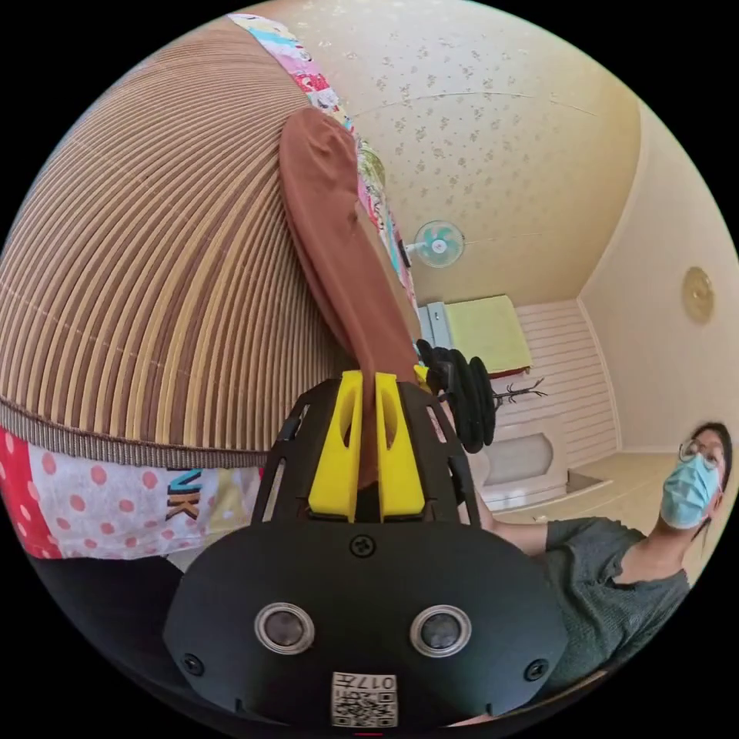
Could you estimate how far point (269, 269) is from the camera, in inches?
8.4 in
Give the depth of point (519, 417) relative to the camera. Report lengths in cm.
252.0 cm
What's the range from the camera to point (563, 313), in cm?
260.0 cm
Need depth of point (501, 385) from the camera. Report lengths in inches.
105.3 in
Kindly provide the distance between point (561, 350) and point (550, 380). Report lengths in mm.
541 mm
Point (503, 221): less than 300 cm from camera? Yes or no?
yes
